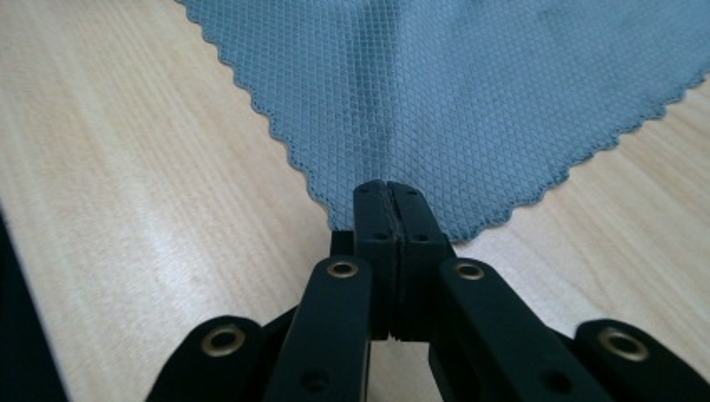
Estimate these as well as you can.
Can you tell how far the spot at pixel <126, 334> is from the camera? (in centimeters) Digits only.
10
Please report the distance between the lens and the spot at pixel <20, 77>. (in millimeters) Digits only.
132
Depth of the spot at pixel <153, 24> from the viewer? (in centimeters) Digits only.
15
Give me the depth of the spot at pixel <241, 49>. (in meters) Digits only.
0.14
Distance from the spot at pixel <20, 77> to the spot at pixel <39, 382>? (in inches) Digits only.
4
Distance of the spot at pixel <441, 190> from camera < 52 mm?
nope
